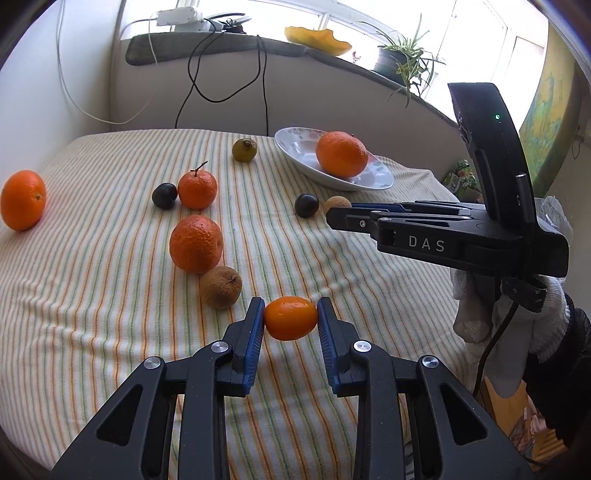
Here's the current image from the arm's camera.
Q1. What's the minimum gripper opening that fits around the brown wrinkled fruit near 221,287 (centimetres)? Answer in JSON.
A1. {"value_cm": 2.6}

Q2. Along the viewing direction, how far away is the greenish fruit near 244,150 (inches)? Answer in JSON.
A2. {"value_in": 10.2}

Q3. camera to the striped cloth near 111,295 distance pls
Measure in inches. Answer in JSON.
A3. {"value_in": 4.6}

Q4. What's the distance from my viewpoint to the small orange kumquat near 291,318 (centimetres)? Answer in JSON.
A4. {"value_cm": 10.5}

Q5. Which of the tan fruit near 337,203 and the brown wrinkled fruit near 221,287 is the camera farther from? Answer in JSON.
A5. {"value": "tan fruit"}

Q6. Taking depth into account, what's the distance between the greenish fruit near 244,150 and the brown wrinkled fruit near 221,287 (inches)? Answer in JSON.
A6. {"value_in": 7.7}

